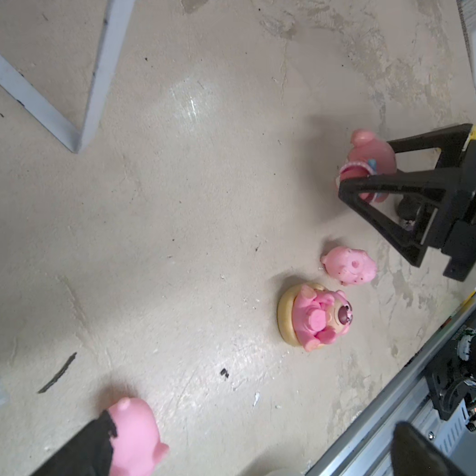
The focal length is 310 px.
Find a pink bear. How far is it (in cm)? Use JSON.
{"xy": [322, 308], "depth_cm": 24.9}
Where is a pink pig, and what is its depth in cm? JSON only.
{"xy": [140, 451], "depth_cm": 17.0}
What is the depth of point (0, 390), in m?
0.159
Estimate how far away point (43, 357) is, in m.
0.170
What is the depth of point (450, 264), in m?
0.214
